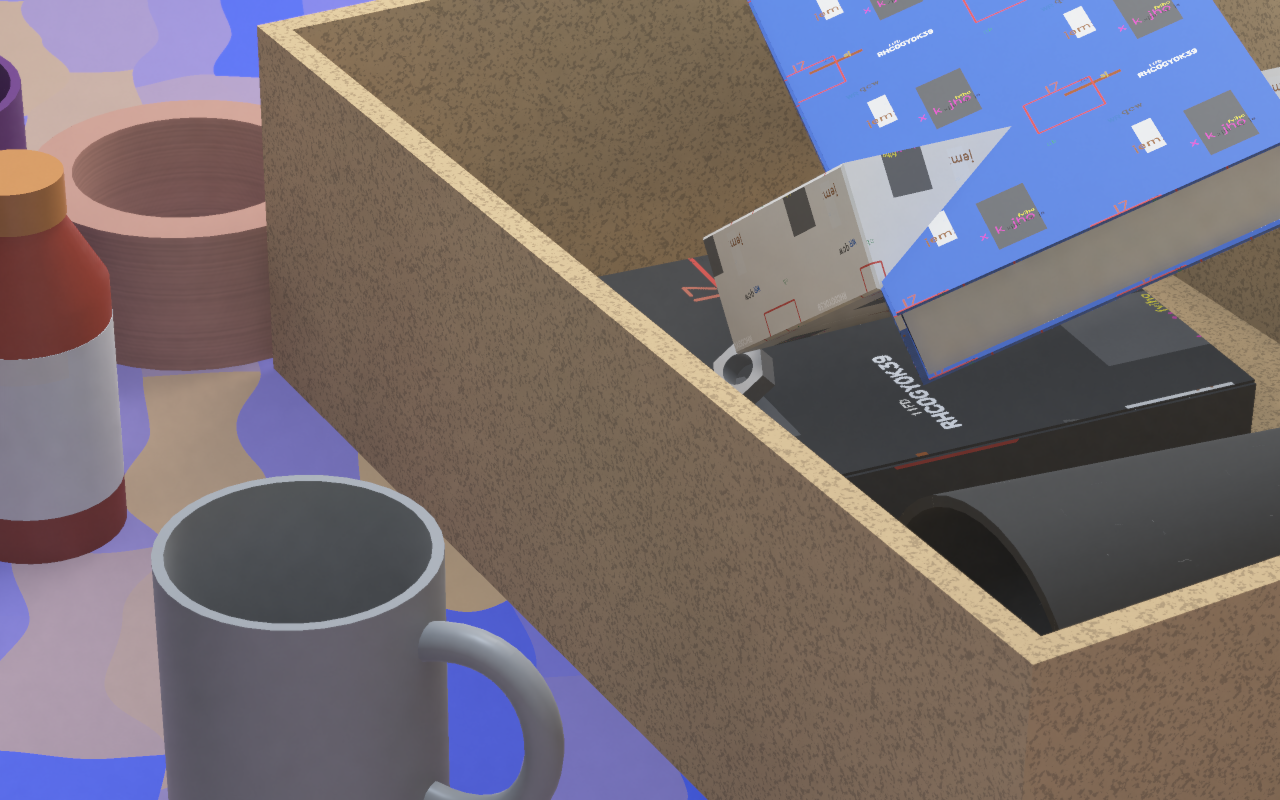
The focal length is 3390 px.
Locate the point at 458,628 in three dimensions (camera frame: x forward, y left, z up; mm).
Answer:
(827, 44, -56)

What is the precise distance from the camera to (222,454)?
1.048 m

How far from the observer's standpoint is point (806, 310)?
0.975m

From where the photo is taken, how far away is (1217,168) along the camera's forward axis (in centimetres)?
92.1

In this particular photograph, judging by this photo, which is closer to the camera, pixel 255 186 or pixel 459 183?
pixel 459 183

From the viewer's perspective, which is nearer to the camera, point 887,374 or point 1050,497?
point 1050,497

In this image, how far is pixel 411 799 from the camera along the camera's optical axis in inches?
33.42

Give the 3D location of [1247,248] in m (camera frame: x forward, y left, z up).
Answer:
(1.114, -0.200, 0.050)

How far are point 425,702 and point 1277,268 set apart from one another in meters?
0.388

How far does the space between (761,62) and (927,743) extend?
0.398 meters

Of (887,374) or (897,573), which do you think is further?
(887,374)

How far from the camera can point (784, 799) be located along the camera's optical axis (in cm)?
85.7

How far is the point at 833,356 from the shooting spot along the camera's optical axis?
105.4 cm

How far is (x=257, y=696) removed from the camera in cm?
81.8

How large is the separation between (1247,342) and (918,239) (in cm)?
20.7

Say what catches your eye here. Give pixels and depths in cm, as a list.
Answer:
- nut (757,377): 101.7 cm

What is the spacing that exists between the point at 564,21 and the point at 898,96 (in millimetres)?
137

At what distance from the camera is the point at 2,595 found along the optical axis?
0.977 metres
